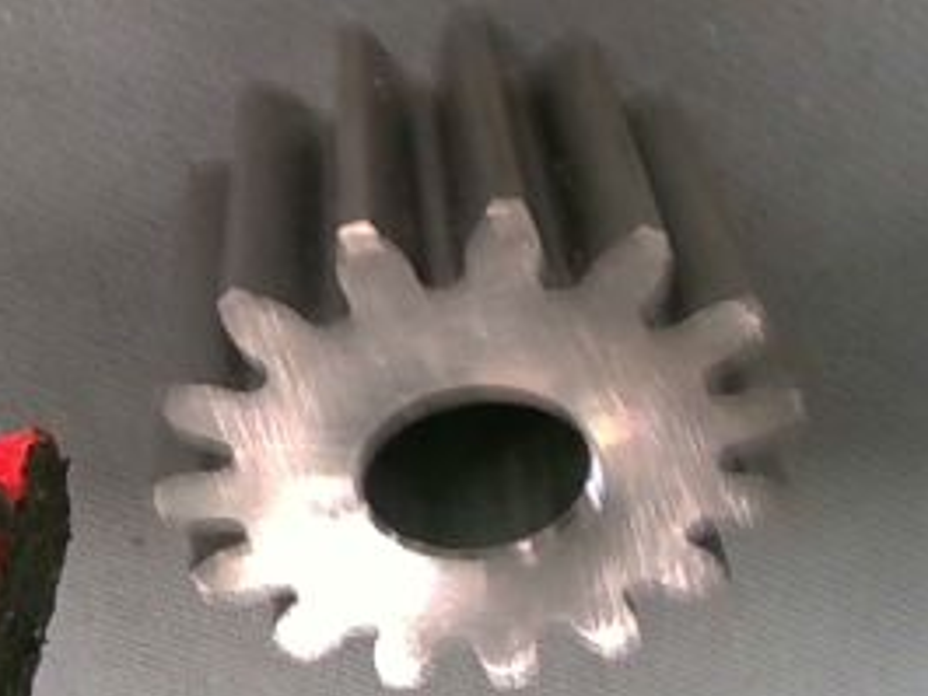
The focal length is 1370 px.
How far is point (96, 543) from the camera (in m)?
0.123
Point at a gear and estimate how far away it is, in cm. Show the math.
Location: (471, 445)
Opposite edges: (410, 682), (578, 46)
Size in the image = sqrt((578 - 410)^2 + (682 - 46)^2) = 658 px
Actual size ≈ 4.5 cm
Depth = focal length * actual size / size in the image = 1370 * 4.5 / 658 = 9.4 cm
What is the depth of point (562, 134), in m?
0.093
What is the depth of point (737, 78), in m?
0.099
